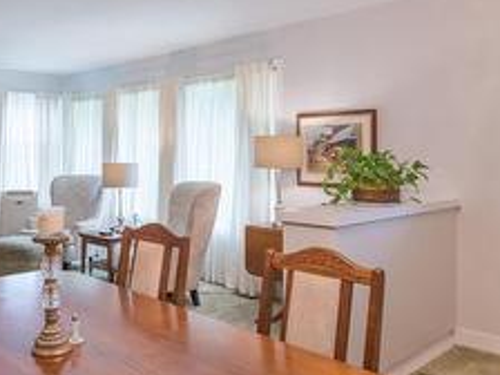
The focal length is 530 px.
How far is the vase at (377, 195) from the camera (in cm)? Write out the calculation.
Opposite edges: (352, 195), (401, 195)
Physical size ≈ 29.3 cm
Size in the image = 401 - 352 = 49 px
Distance from the camera = focal length × physical size / size in the image = 530 × 29.3 / 49 = 316.9 cm
